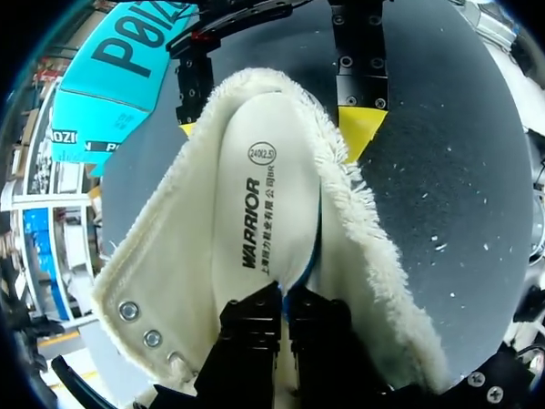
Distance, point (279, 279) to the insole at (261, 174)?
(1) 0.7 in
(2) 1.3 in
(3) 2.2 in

(3)

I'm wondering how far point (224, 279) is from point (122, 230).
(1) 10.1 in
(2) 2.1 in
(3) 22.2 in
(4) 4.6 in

(1)

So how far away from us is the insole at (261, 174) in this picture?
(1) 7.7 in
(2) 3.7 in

(2)

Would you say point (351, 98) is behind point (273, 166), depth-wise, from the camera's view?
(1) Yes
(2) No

(2)

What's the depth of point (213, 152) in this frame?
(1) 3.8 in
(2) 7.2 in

(1)

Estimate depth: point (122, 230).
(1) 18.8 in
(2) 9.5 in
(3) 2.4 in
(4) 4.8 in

(2)

